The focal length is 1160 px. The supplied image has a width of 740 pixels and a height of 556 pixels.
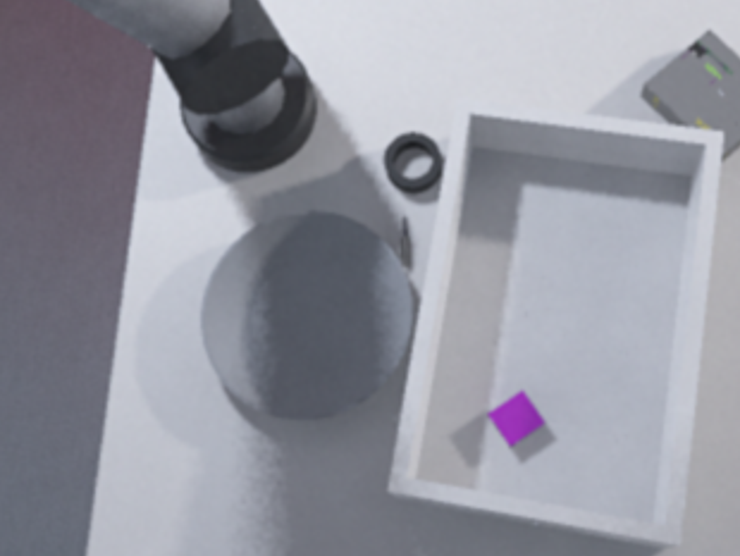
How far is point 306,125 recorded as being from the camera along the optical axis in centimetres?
95.2

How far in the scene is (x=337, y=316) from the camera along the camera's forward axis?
3.055 ft

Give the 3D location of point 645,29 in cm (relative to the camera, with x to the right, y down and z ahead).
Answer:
(23.2, -20.9, 96.7)

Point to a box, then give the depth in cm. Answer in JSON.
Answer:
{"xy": [714, 94], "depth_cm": 91.8}

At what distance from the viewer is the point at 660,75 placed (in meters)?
0.927

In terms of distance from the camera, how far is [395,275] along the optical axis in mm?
916

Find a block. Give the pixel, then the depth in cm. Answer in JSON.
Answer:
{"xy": [516, 418], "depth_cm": 88.2}

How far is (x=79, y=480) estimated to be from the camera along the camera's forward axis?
5.917ft

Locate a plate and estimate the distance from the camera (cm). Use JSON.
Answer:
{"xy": [306, 316], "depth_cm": 93.4}

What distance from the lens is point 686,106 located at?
0.918m

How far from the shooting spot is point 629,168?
93.6 cm

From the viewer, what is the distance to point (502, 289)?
3.027 feet

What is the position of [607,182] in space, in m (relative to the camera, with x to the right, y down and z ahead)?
(0.191, -0.077, 0.935)
